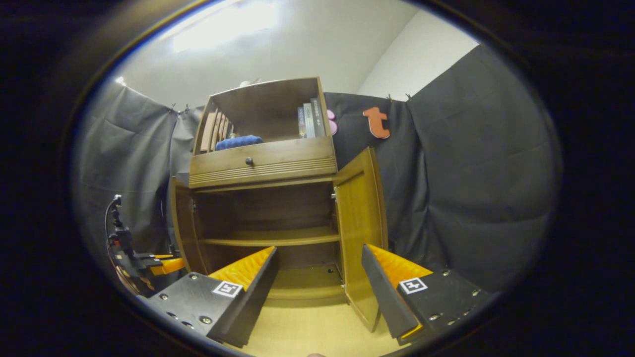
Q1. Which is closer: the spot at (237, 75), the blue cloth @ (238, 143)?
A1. blue cloth @ (238, 143)

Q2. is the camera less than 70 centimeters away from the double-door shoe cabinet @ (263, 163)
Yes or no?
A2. yes

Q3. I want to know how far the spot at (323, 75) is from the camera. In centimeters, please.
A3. 187.6

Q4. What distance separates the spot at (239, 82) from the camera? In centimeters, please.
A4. 172.1

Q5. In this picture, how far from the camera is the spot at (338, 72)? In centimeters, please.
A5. 183.4

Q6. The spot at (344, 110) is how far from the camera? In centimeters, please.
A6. 99.6

